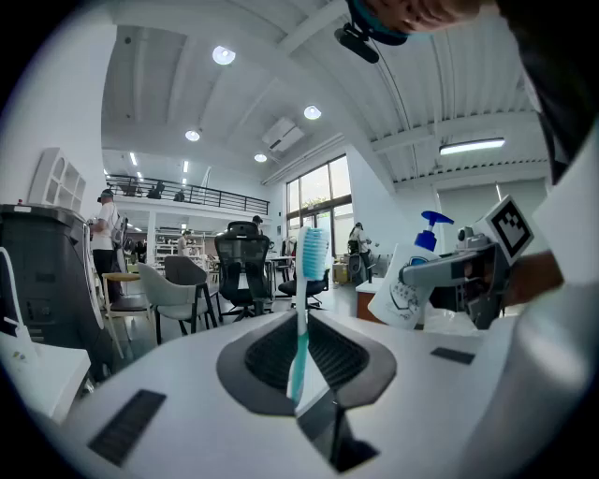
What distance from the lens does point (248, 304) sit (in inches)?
50.33

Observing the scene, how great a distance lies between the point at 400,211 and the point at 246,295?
376.0cm

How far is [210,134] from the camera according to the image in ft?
13.927

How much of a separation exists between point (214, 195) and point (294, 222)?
3.620 meters

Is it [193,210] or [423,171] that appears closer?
[423,171]

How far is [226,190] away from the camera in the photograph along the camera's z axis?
5.722 m

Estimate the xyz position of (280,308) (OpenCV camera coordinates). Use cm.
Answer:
(-27.2, 98.2, 190.6)

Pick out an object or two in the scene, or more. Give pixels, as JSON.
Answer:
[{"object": "toothbrush", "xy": [303, 309]}]

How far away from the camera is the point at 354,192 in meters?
3.975

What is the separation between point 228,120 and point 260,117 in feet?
4.014

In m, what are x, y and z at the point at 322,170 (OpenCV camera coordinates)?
(0.909, -2.731, 5.154)

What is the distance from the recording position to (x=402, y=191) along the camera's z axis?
3.037 m

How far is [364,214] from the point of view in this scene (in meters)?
3.722

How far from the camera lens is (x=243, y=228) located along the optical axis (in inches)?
48.54

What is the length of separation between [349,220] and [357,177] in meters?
1.373

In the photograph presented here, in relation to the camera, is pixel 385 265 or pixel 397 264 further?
pixel 385 265

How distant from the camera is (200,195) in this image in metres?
4.888

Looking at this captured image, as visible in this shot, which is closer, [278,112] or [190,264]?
[190,264]
